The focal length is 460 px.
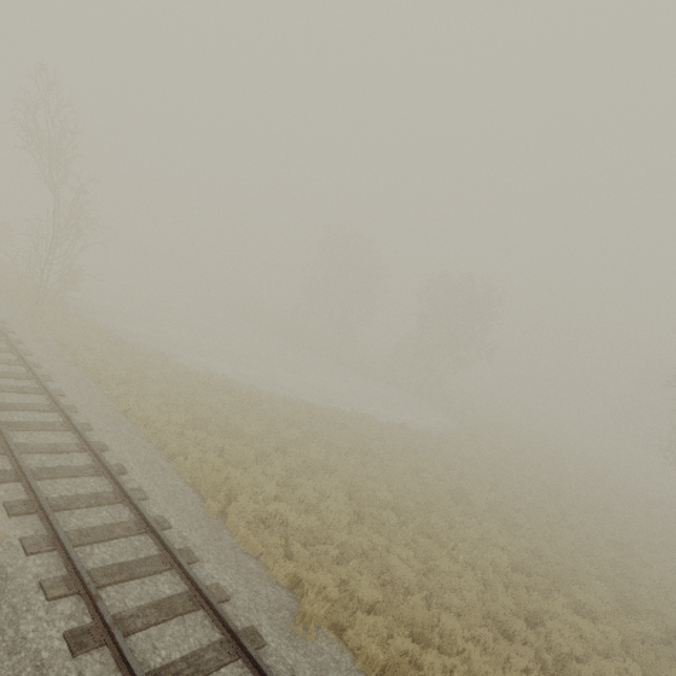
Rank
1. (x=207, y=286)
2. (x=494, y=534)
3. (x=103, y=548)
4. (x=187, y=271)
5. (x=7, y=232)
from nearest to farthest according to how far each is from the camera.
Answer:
(x=103, y=548) < (x=494, y=534) < (x=7, y=232) < (x=207, y=286) < (x=187, y=271)

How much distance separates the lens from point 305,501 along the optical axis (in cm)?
1234

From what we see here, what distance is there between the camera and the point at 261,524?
34.8 ft

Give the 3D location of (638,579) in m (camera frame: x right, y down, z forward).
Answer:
(10.84, 8.81, 16.18)

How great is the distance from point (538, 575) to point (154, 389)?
14312 mm

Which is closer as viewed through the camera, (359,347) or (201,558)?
(201,558)

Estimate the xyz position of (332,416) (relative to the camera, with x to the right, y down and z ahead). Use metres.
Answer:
(-0.30, 3.88, 21.80)

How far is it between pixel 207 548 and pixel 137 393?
9.28 m

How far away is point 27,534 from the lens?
6.87 m

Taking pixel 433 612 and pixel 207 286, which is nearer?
pixel 433 612

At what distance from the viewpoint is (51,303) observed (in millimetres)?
21007

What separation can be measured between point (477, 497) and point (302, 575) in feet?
36.6

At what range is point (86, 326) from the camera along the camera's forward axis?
20913 mm

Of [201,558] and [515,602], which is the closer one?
[201,558]

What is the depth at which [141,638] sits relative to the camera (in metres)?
5.87

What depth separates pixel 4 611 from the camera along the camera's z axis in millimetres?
5572

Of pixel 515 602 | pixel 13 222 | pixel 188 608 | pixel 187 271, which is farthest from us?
pixel 187 271

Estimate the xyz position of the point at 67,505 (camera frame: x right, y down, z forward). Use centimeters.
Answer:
(-488, 305, 780)

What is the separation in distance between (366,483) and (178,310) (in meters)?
25.8

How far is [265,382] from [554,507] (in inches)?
625
